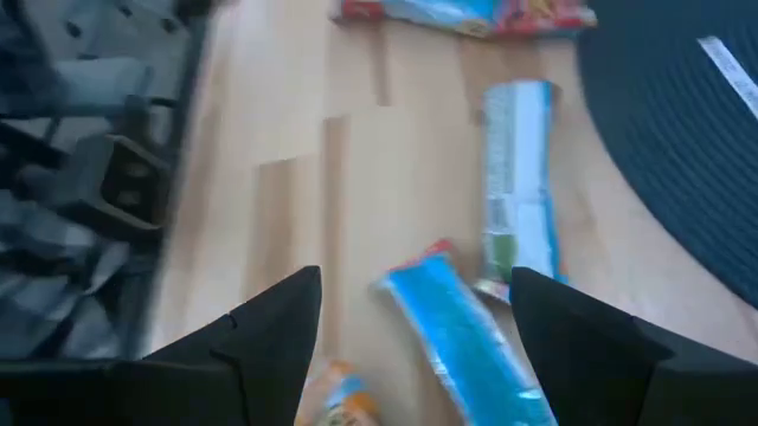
**Is the white label strip at a distance of less than 9.5 centimetres from the tips of the gripper fingers?
(A) Yes
(B) No**
B

